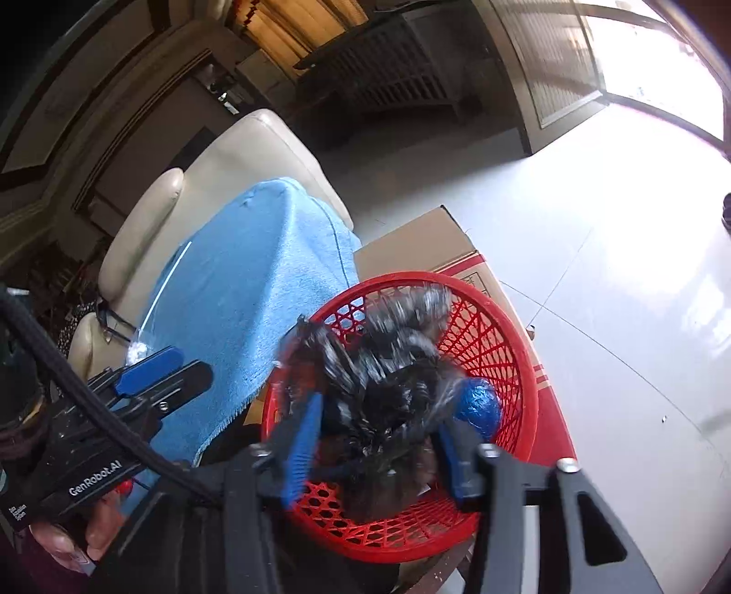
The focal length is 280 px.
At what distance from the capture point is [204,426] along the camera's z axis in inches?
8.85

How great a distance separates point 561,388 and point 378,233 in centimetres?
100.6

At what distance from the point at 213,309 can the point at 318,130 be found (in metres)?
2.550

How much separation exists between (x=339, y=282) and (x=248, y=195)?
16.40 inches

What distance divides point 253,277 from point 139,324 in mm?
806

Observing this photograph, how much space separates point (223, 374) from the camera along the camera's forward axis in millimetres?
246

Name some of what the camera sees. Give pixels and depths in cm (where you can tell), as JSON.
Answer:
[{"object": "blue foil ball", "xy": [478, 405], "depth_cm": 22.6}, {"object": "black plastic bag", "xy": [389, 366]}]

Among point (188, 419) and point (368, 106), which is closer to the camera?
point (188, 419)

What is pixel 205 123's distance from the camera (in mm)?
3087

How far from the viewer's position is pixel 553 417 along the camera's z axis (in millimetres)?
234

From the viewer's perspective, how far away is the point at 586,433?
1.571 ft

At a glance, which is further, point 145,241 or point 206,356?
point 145,241

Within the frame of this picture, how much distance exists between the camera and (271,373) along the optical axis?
0.252 m

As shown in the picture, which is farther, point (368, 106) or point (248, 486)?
point (368, 106)

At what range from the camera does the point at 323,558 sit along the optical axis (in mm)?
189

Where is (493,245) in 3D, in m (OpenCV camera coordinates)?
(0.431, -0.268, 0.896)

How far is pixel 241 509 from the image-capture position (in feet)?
0.172

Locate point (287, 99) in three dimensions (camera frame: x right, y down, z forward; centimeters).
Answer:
(-130.4, -347.3, 323.9)
